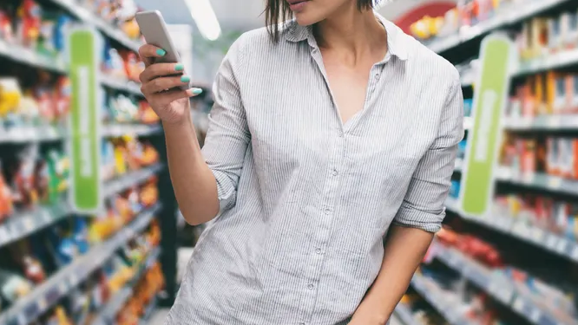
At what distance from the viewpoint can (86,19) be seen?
3073 millimetres

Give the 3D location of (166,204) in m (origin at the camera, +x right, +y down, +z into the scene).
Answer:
(-0.96, 0.33, 4.91)

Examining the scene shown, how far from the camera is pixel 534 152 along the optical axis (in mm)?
3023

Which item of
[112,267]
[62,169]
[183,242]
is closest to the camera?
[62,169]

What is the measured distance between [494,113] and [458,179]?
57 centimetres

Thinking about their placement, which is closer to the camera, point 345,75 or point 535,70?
point 345,75

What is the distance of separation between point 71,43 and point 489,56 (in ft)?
5.90

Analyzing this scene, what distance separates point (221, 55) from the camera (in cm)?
1438

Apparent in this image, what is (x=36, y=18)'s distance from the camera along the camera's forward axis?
2586mm

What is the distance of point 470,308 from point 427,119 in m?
2.90

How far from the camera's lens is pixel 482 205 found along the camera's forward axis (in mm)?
1820

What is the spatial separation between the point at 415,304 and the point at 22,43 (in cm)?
341

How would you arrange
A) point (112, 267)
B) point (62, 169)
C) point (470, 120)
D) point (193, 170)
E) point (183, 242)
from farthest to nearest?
point (183, 242) → point (112, 267) → point (62, 169) → point (470, 120) → point (193, 170)

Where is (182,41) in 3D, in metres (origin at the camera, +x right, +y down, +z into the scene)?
(-1.35, -1.55, 7.87)

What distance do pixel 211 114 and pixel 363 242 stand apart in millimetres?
352

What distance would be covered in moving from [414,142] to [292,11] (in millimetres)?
296

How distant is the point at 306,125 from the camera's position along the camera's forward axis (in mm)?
1000

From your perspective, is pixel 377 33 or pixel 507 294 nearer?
pixel 377 33

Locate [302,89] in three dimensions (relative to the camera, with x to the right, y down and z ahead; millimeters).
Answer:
(23, -121, 1023)

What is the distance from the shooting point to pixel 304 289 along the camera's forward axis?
1.02 m

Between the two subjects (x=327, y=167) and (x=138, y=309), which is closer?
(x=327, y=167)

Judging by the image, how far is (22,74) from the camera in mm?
2793

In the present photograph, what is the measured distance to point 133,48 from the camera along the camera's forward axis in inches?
159
